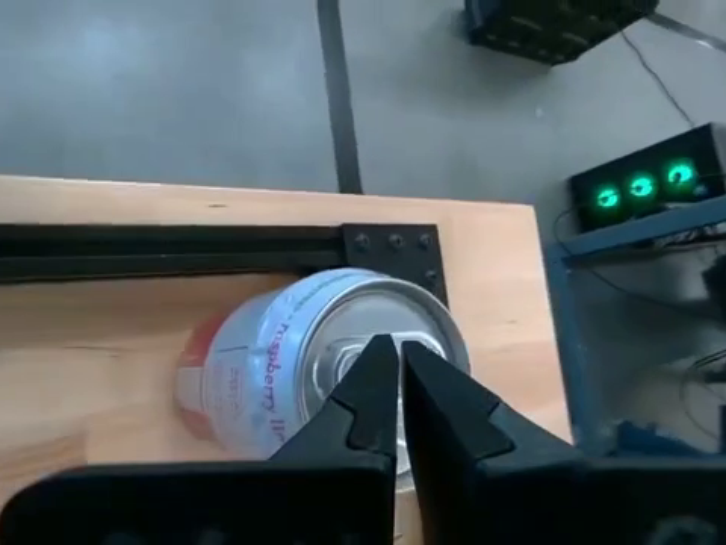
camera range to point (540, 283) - 0.35 m.
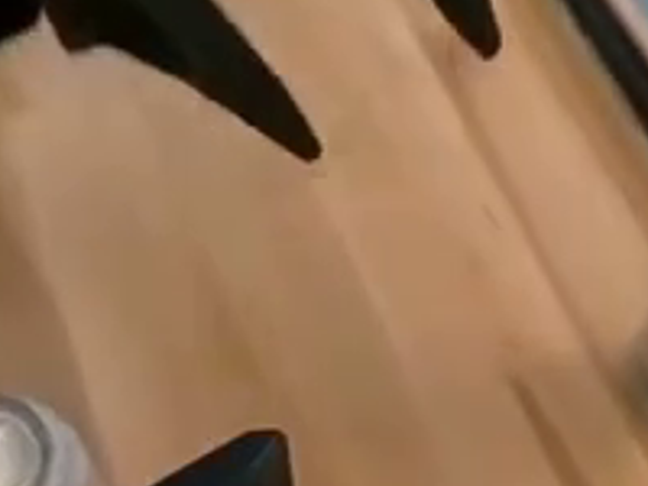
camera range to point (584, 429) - 0.48 m.
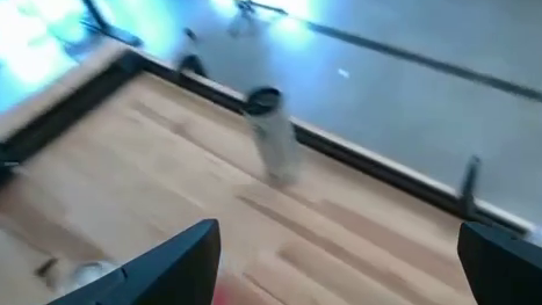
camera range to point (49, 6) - 2.77 m.
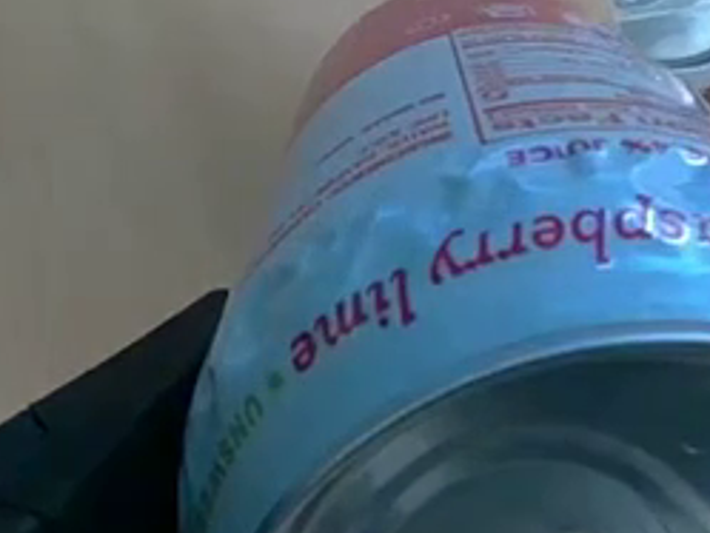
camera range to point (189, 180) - 0.19 m.
